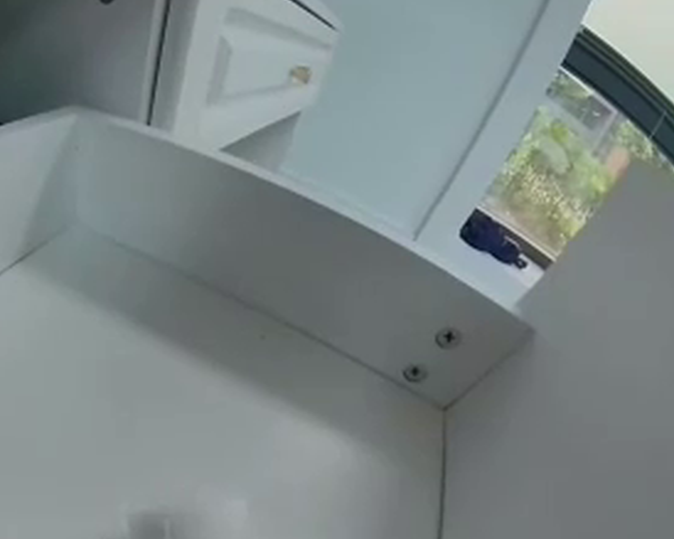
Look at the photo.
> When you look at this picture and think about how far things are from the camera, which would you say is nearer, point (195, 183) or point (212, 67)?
point (195, 183)
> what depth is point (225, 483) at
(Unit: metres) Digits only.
0.136
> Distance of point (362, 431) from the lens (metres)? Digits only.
0.197
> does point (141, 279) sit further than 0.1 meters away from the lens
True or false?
true
